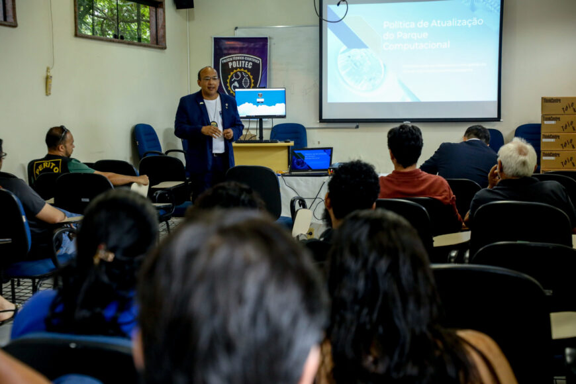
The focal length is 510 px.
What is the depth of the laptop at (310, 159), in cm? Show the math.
Edge pixels: (290, 161), (332, 161)
Physical size ≈ 37.1 cm
Size in pixels = 332 − 290 = 42 px
Depth = focal length × physical size ÷ size in pixels = 510 × 37.1 ÷ 42 = 450.5 cm
